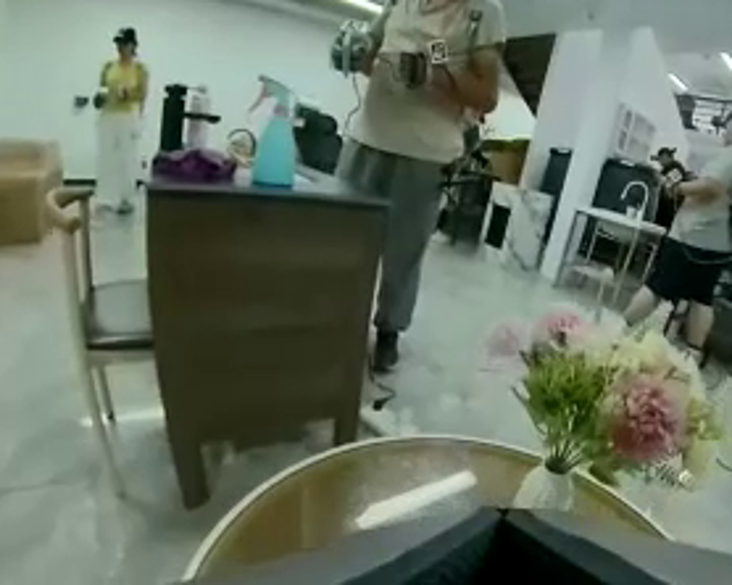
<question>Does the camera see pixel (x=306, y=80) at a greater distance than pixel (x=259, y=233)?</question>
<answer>yep</answer>
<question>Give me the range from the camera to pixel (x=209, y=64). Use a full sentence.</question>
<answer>The depth of pixel (x=209, y=64) is 4.55 m.</answer>
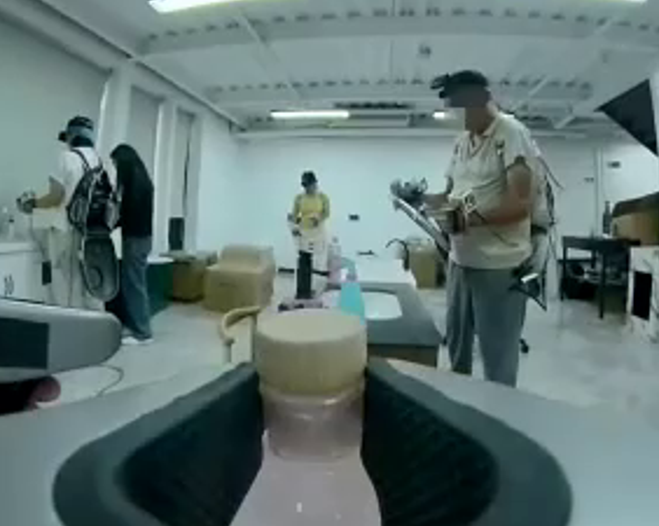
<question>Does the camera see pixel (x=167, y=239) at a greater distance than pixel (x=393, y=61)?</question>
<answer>yep</answer>
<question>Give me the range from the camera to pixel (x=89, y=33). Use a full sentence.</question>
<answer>The depth of pixel (x=89, y=33) is 2.52 m.</answer>
